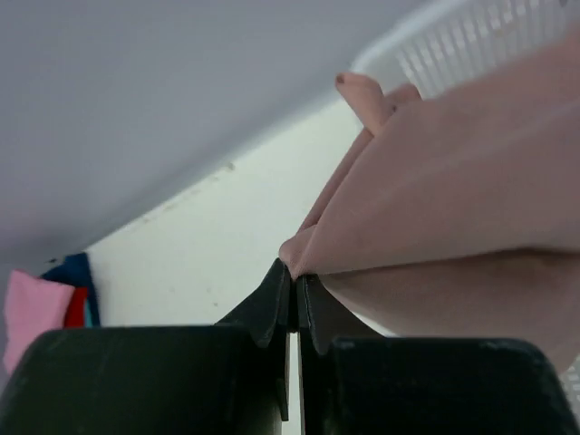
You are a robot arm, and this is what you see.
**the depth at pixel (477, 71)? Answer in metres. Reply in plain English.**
I'd say 0.375 m.

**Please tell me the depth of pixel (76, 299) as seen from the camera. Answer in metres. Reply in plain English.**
It's about 0.705 m away.

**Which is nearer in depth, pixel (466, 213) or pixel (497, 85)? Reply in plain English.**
The closer one is pixel (466, 213).

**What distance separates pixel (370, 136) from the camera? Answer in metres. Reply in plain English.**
It's about 0.195 m away.

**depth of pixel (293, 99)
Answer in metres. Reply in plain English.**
It's 0.497 m away.

